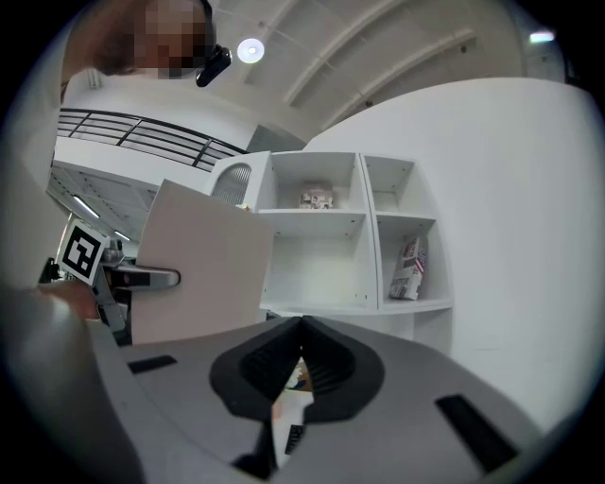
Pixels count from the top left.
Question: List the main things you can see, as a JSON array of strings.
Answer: ["white cabinet with open shelves", "open cabinet door", "clear container on the upper shelf", "colourful package on the right-hand shelf", "black-and-white square marker", "black railing", "ceiling lights", "person with a blurred face", "black gripper fingers"]

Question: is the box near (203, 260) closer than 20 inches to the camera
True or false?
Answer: True.

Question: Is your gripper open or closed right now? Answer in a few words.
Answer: Closed or nearly closed

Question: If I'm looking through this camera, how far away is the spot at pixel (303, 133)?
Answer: 137.2 inches.

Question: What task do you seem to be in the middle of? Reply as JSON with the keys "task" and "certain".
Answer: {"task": "working at a white wall cabinet, perhaps putting items on its shelves or taking them off", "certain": false}

